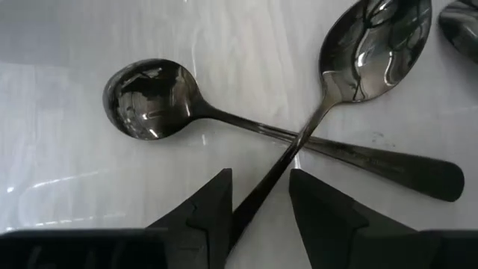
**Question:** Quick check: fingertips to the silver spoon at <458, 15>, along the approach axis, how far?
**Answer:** 0.9 inches.

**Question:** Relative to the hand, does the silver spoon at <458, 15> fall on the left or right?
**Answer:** Right.

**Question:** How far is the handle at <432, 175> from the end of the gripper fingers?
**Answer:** 2.7 inches.

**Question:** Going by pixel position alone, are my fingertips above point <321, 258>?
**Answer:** Yes.

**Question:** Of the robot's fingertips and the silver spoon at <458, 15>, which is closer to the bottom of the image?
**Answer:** The robot's fingertips.

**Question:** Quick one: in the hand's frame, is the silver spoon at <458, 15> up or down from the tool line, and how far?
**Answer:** 2.7 inches up.

